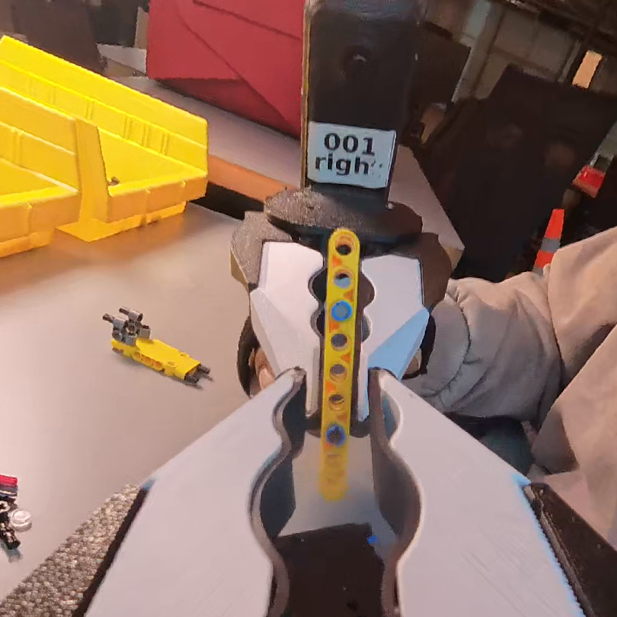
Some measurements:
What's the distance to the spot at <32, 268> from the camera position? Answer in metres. Somewhere near 0.467 metres.
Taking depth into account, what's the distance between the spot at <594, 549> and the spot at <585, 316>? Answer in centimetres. Somewhere around 33.1 centimetres.
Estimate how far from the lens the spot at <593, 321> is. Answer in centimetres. Maybe 36.5 centimetres.
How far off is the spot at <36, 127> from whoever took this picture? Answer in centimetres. That's 50.3 centimetres.
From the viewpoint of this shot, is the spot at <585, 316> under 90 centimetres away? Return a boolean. true
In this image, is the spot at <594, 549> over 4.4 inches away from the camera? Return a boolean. false
